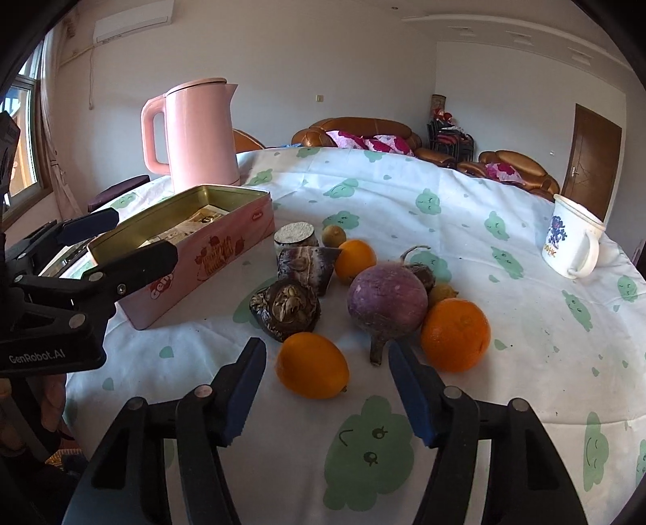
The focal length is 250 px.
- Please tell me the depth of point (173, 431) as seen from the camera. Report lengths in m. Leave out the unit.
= 0.057
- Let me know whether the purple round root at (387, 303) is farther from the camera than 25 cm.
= No
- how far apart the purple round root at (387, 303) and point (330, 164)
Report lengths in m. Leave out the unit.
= 0.373
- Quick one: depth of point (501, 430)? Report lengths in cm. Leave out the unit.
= 5.3
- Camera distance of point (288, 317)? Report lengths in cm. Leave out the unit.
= 15.0
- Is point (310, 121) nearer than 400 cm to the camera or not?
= Yes
